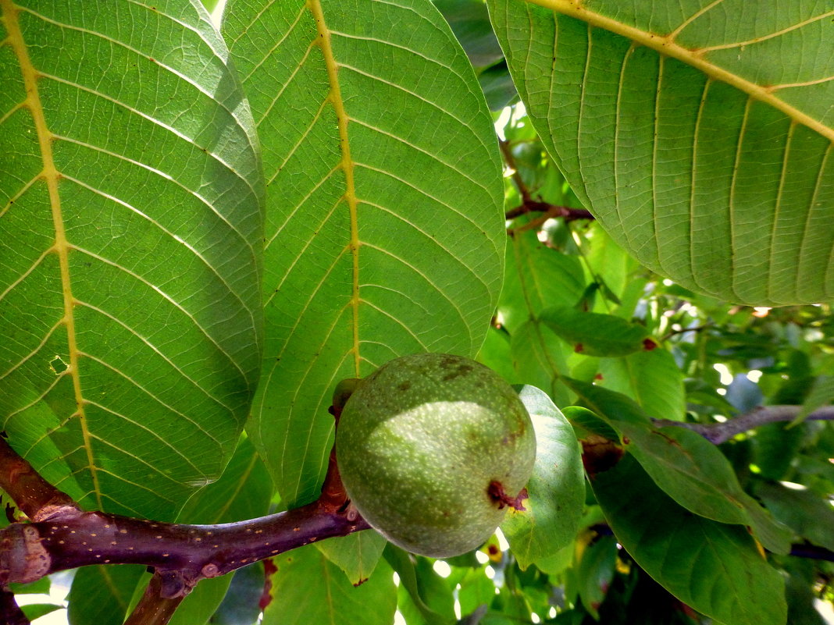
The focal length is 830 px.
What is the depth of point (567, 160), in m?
0.21
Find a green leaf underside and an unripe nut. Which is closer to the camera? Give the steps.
Green leaf underside: at (686, 466), depth ≈ 25.2 cm
Unripe nut: at (434, 452), depth ≈ 18.5 cm
Compare the depths: 18.5 < 25.2
Closer: unripe nut
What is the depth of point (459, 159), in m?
0.22
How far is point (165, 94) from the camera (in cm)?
18.1
